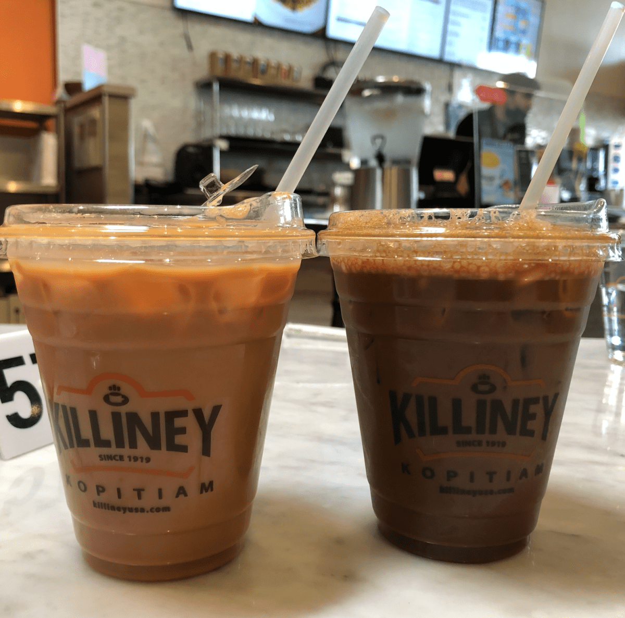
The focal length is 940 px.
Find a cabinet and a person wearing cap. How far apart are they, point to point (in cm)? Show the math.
Cabinet: pixel (100, 145), depth ≈ 443.5 cm
Person wearing cap: pixel (504, 111), depth ≈ 373.2 cm
Difference in the image plane ≈ 176.8 cm
Depth difference = 443.5 - 373.2 = 70.3 cm
Total distance = √(difference in the image plane² + depth difference²) = √(176.8² + 70.3²) = 190.3 cm
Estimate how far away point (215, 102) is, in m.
5.706
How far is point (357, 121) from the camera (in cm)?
377.4
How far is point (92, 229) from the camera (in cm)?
173.5
